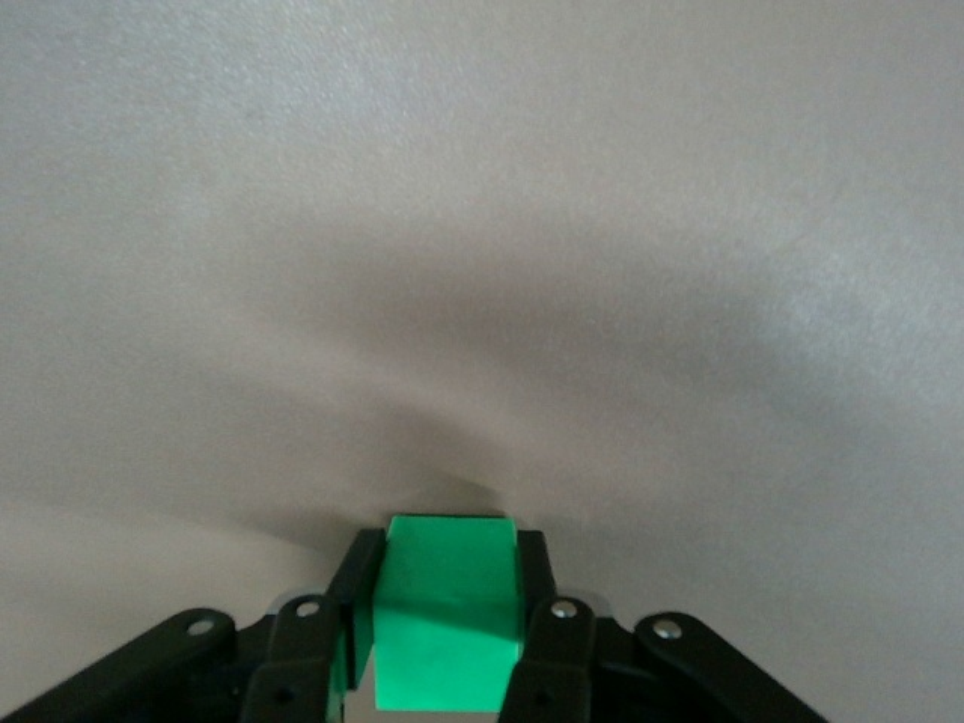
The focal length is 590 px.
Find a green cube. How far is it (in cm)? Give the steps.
Location: (446, 591)
Edges: (374, 614), (521, 614)
Size in the image = 521 - 374 = 147 px
Real size: about 3.2 cm
Distance = focal length * real size / size in the image = 590 * 3.2 / 147 = 12.8 cm
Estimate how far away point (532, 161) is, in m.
0.135
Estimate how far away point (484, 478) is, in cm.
15.5
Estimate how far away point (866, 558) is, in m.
0.162
